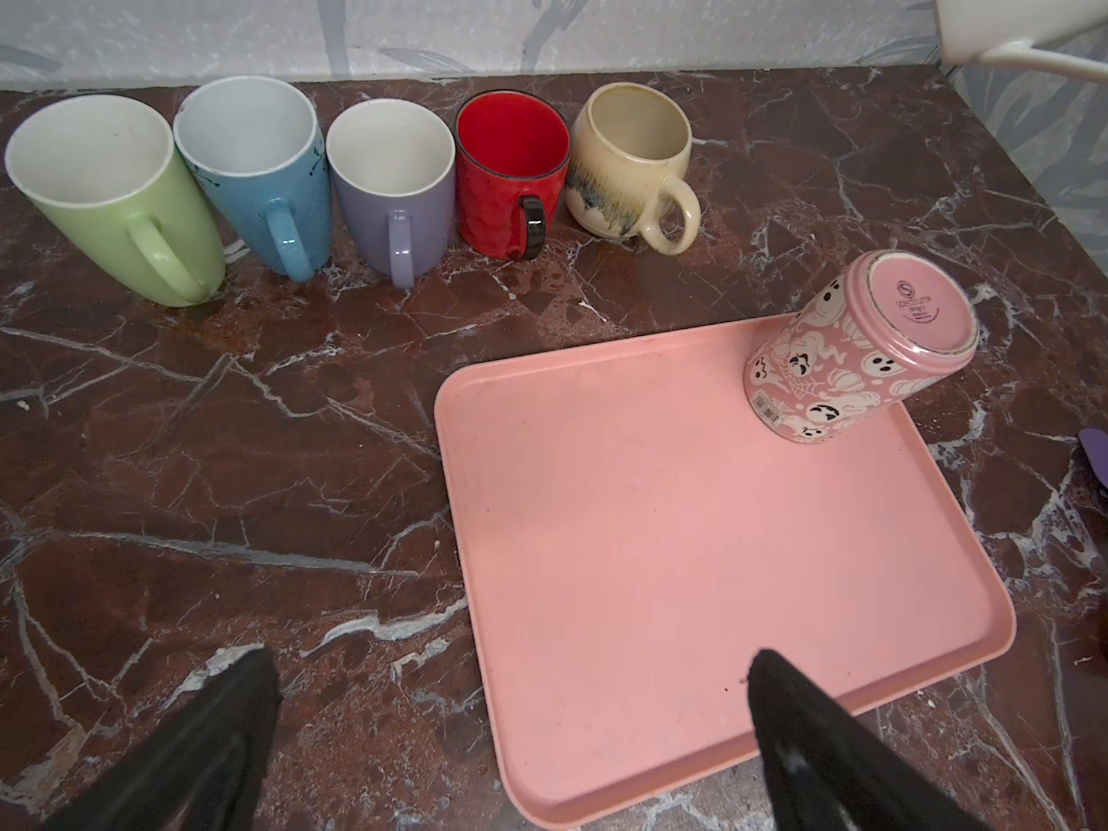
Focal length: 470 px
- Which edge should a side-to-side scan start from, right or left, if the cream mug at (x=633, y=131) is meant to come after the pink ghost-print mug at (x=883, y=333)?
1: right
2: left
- 1
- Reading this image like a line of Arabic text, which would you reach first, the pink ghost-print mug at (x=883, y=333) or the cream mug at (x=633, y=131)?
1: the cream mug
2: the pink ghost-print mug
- 2
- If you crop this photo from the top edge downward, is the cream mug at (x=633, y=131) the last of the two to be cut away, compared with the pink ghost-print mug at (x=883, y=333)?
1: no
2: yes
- 1
